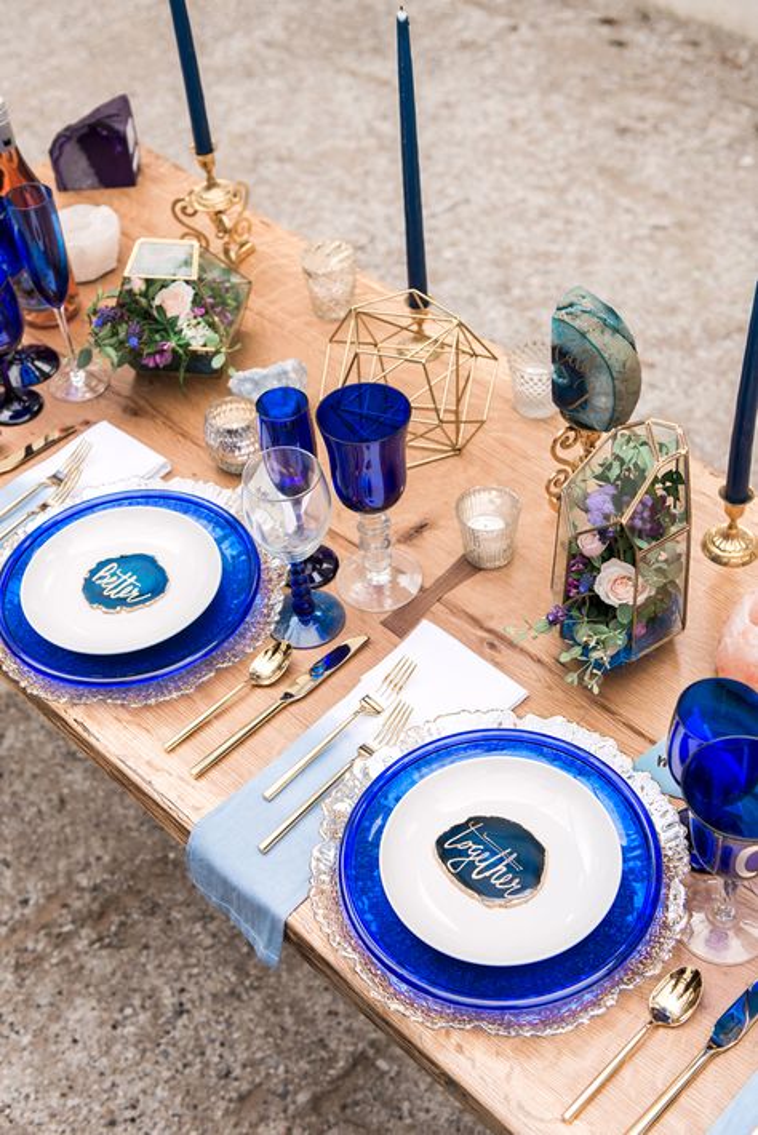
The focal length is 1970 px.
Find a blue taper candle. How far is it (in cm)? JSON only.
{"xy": [410, 162], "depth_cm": 203.3}
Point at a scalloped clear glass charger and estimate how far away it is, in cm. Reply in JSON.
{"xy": [528, 1014], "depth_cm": 159.6}
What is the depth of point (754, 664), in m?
1.782
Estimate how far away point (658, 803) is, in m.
1.708
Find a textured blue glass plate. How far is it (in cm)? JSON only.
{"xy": [499, 979], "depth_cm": 161.1}
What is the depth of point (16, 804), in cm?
273.6
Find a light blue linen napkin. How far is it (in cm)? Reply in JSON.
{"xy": [258, 817], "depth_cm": 177.2}
